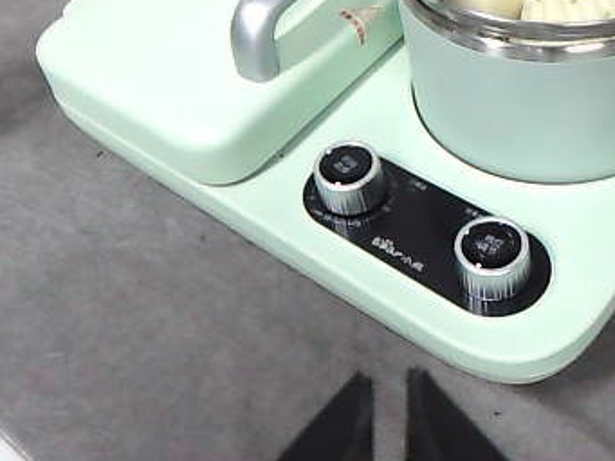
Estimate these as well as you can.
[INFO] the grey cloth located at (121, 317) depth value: 0.456 metres
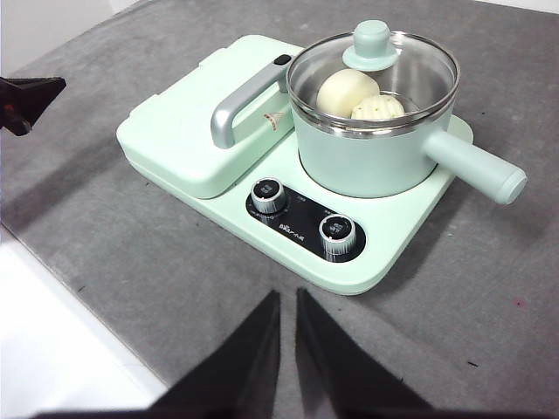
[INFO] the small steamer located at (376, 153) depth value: 0.342 metres
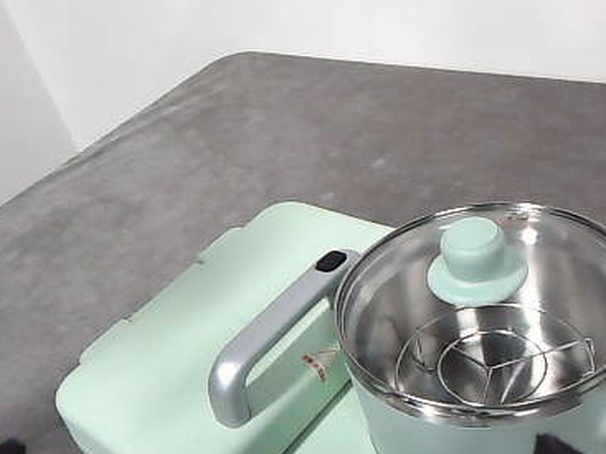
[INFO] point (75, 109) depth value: 1.585 metres
